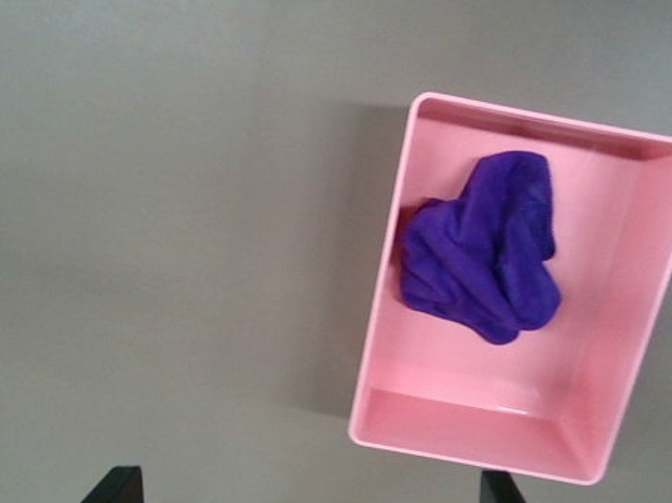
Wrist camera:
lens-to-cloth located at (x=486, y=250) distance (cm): 55
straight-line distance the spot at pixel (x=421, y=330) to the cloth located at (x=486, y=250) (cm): 12
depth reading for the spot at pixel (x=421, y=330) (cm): 60
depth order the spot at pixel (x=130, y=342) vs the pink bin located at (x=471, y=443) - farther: spot at pixel (x=130, y=342)
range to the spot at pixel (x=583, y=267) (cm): 57
